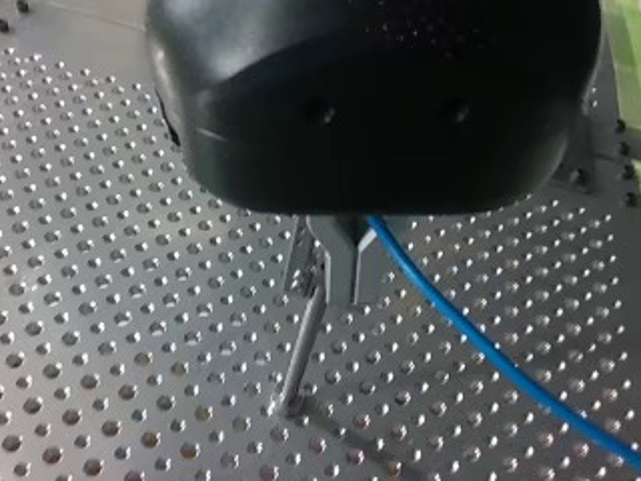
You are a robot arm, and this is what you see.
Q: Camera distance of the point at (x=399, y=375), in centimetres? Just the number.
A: 34.1
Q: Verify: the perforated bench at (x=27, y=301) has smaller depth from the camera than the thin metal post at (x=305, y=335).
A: No
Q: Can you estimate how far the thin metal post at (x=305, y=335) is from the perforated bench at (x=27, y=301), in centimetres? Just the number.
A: 16.8
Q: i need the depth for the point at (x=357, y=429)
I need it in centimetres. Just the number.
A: 31.7
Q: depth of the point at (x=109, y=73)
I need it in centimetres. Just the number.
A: 45.9
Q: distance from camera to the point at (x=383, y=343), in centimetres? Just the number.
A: 35.3
